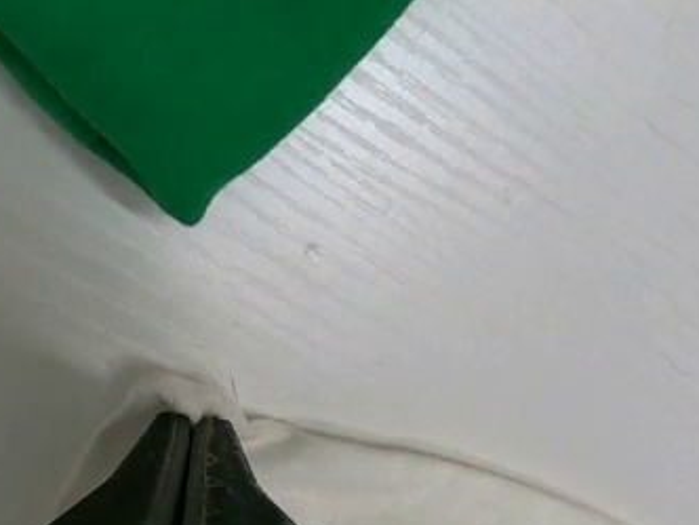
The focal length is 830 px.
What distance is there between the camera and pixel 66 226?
138 millimetres

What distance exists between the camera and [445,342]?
167 mm

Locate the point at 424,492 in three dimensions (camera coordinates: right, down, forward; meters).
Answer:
(0.015, 0.048, 0.172)

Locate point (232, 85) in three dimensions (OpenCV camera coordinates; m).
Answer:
(-0.017, -0.025, 0.120)

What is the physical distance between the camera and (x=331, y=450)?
0.535ft

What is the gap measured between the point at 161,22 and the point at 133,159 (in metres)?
0.019

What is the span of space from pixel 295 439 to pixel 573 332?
61 mm

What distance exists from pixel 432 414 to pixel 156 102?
8.7 centimetres

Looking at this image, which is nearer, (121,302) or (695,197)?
(121,302)

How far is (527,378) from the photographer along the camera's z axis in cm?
17.5

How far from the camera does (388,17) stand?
0.423 feet

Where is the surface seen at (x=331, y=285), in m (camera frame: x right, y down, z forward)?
(-0.004, 0.004, 0.156)

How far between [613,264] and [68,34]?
11.6 cm

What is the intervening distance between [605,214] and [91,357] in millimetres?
103

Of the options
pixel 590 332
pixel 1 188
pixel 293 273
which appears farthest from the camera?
pixel 590 332

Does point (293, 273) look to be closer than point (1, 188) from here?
No

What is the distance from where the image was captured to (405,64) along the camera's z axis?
152mm

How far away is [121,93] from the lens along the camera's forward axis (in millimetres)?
113

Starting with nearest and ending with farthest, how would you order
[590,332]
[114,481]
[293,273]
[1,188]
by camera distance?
1. [114,481]
2. [1,188]
3. [293,273]
4. [590,332]

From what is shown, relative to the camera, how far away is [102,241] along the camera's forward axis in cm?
14.0

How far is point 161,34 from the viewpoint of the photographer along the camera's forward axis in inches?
4.49

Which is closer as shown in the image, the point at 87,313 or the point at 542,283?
the point at 87,313
